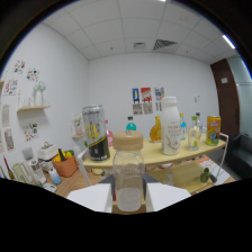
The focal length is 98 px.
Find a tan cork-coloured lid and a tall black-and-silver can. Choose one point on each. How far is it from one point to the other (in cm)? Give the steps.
Tan cork-coloured lid: at (129, 141), depth ≈ 9.3 cm
Tall black-and-silver can: at (96, 134), depth ≈ 22.2 cm
Offset in the image plane ≈ 7.2 cm
Depth offset = 22.2 − 9.3 = 12.9 cm
Straight-line distance = √(offset in the image plane² + depth offset²) = √(7.2² + 12.9²) = 14.8 cm
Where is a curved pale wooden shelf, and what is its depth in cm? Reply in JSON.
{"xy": [192, 153], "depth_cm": 21.1}
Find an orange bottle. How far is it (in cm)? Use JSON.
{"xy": [155, 129], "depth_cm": 33.3}
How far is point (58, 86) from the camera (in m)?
1.00
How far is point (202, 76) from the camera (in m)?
1.76
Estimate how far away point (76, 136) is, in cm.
129.2
